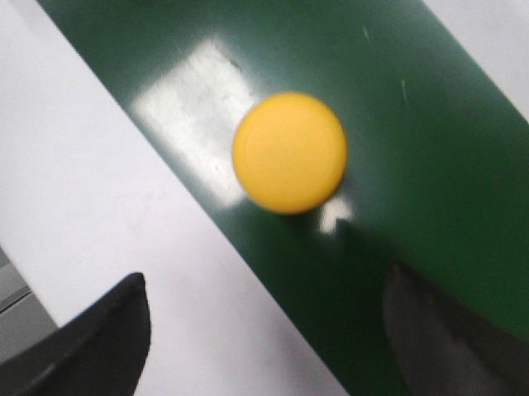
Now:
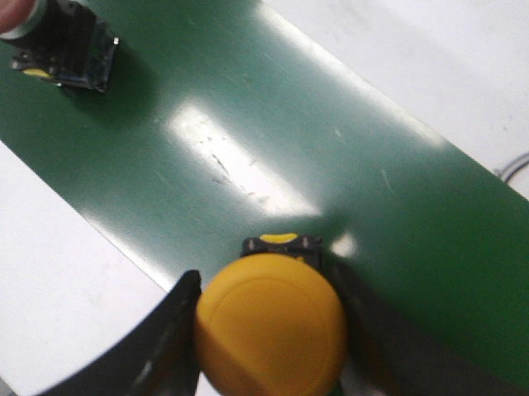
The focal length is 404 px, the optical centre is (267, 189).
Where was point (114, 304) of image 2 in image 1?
[152, 234]
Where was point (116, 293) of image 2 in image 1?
[155, 223]
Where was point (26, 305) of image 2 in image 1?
[64, 220]
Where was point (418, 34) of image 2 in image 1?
[510, 12]
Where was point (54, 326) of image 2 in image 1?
[90, 245]
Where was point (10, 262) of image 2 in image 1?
[52, 175]
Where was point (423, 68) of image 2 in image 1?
[508, 49]
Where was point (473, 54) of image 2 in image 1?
out of view
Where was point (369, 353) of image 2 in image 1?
on the gripper
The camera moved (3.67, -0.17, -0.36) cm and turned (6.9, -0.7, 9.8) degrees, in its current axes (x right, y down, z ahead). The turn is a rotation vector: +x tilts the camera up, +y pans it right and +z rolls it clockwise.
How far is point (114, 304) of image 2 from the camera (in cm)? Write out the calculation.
Match in image 1: (152, 234)
Lens distortion: small
With the camera's turn undone = (152, 234) rotated by (-6.9, 0.7, -9.8) degrees = (168, 303)
Shift in x = 168 − 114 = 54 px
Pixels from centre = 168 − 267 = -99 px
Depth = (focal length × move right − pixels from centre × move ahead) / shift = (404 × 3.67 − (-99) × (-0.36)) / 54 = (1482.68 − 35.64) / 54 = 1447.04 / 54 = 26.8 cm
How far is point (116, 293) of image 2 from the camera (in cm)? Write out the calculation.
Match in image 1: (155, 223)
Lens distortion: small
With the camera's turn undone = (155, 223) rotated by (-6.9, 0.7, -9.8) degrees = (170, 291)
Shift in x = 170 − 116 = 54 px
Pixels from centre = 170 − 267 = -97 px
Depth = (focal length × move right − pixels from centre × move ahead) / shift = (404 × 3.67 − (-97) × (-0.36)) / 54 = (1482.68 − 34.92) / 54 = 1447.76 / 54 = 26.8 cm
